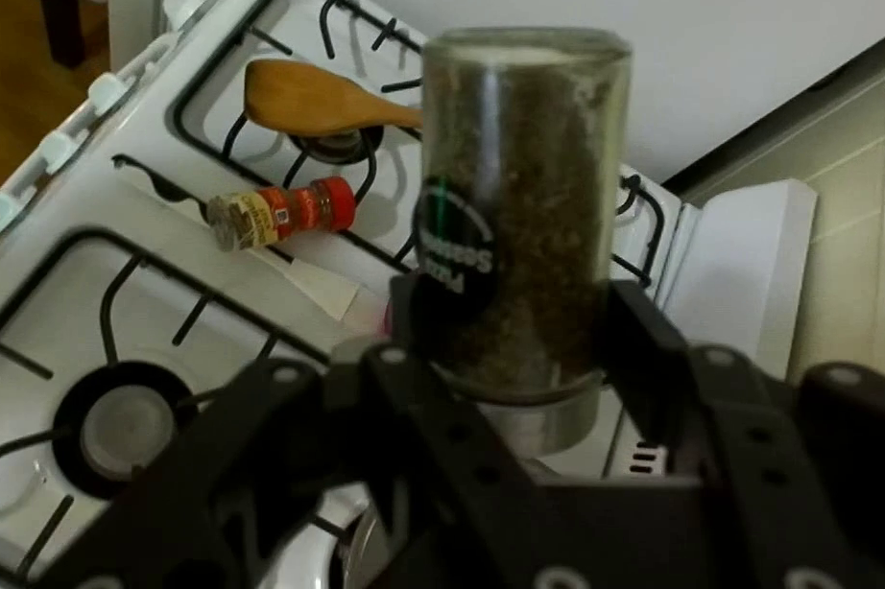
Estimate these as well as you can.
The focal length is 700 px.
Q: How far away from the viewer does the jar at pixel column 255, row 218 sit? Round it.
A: about 0.53m
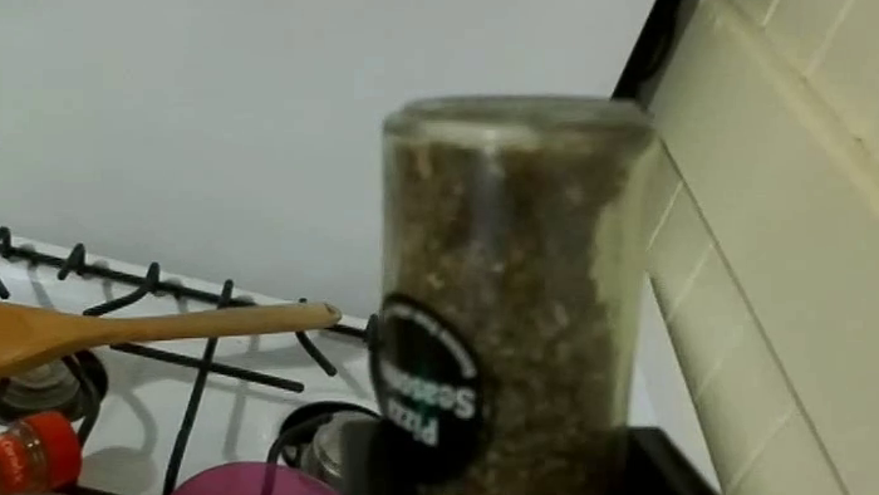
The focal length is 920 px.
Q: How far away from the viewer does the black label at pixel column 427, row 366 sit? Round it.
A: about 0.14m
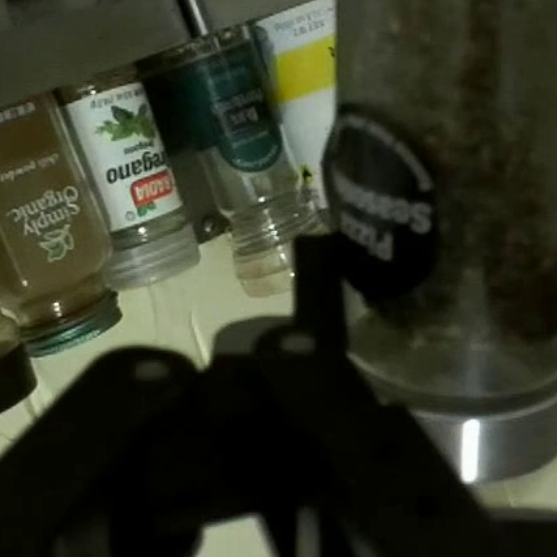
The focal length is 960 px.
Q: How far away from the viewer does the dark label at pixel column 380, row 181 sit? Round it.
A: about 0.14m
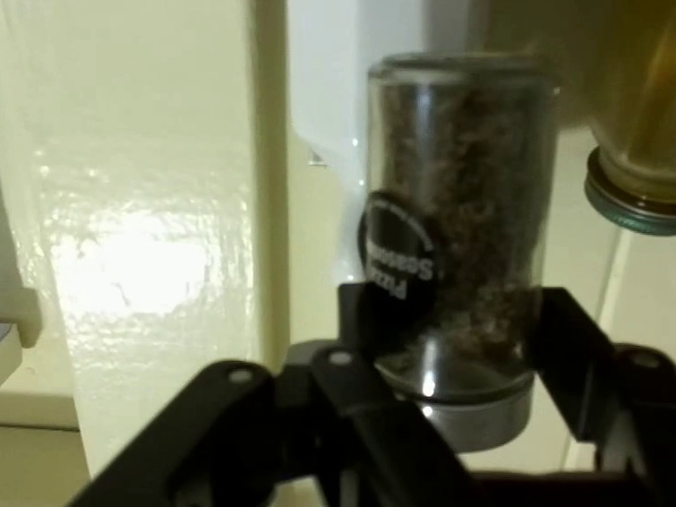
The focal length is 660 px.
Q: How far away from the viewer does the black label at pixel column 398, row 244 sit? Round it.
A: about 0.14m
